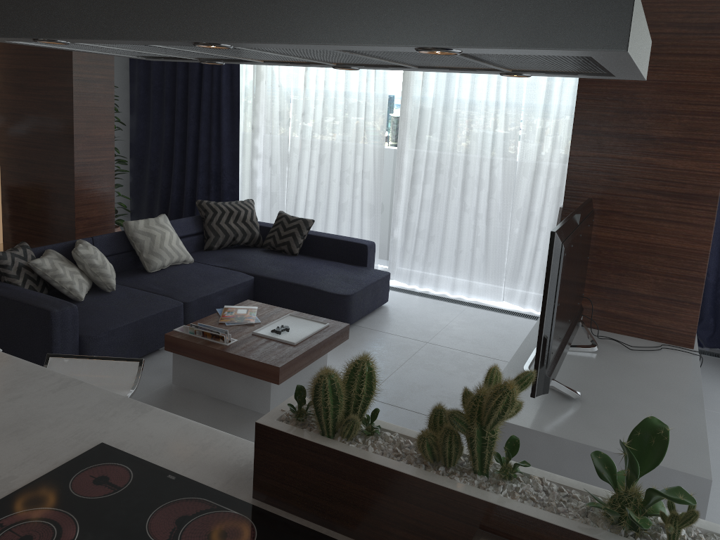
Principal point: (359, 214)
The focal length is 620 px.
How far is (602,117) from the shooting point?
139 inches

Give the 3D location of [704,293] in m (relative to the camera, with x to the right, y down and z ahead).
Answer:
(2.70, 0.62, 4.87)

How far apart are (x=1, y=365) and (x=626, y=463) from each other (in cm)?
200

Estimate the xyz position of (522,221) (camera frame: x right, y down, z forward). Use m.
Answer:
(1.44, 0.06, 5.51)

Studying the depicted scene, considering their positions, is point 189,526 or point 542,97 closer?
point 189,526

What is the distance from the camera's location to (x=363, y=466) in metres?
1.37

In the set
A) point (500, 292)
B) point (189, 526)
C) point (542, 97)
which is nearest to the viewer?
point (189, 526)

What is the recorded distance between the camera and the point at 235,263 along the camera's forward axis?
531 centimetres

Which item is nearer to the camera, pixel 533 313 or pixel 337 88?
pixel 533 313

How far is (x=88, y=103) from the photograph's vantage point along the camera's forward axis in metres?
5.61

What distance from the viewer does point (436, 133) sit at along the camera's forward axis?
5.78 m

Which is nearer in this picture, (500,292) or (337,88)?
(500,292)

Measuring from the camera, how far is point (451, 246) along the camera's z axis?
586cm

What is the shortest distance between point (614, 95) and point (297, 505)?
9.50 ft

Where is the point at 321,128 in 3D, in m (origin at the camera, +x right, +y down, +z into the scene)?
(-0.39, -0.87, 6.29)

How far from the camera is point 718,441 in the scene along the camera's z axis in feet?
11.5

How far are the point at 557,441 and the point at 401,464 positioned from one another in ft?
4.32

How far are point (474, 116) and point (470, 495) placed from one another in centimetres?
458

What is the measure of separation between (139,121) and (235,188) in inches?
60.1

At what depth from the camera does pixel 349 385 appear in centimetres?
148

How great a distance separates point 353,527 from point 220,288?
3430 millimetres

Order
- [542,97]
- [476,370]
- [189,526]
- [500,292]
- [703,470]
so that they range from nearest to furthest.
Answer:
[189,526] < [703,470] < [476,370] < [542,97] < [500,292]

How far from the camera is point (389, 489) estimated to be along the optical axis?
1.35 m
